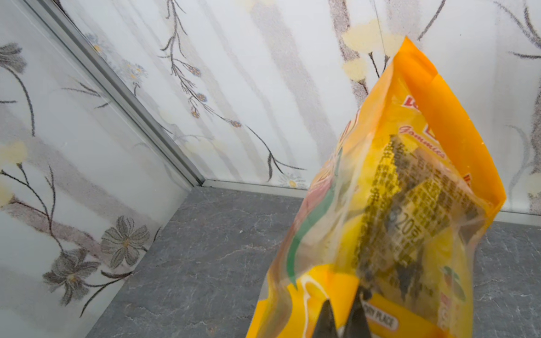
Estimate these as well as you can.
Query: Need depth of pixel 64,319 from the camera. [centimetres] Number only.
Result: 75.8
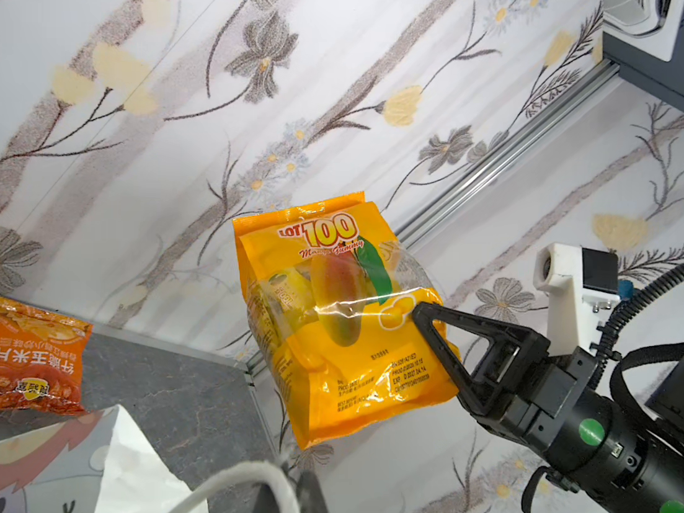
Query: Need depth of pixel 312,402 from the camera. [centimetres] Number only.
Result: 28.6
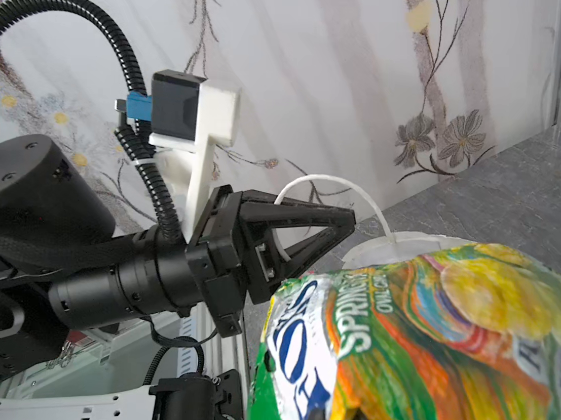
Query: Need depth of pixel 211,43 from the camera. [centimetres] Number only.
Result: 50.7
